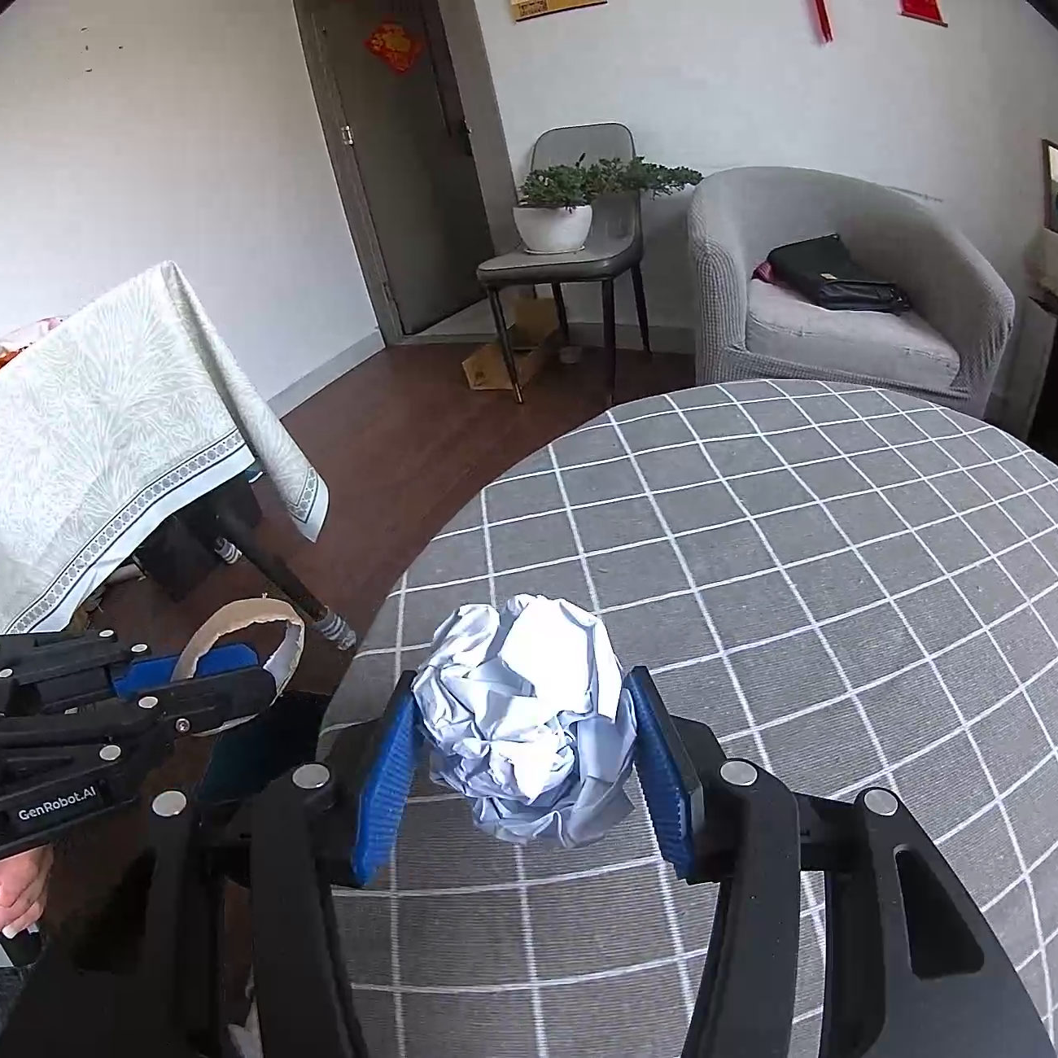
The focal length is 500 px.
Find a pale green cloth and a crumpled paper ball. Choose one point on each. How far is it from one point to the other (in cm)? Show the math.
Pale green cloth: pixel (102, 456), depth ≈ 41.0 cm
Crumpled paper ball: pixel (526, 725), depth ≈ 9.2 cm
Difference in the image plane ≈ 49.6 cm
Depth difference = 41.0 - 9.2 = 31.8 cm
Total distance = sqrt(difference in the image plane^2 + depth difference^2) = sqrt(49.6^2 + 31.8^2) = 58.9 cm
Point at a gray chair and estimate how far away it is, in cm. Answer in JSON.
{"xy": [616, 239], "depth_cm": 122.8}
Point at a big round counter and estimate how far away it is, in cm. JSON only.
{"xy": [892, 570], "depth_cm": 17.6}
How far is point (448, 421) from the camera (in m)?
1.492
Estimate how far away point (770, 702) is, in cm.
15.0
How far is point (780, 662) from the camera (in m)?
0.161
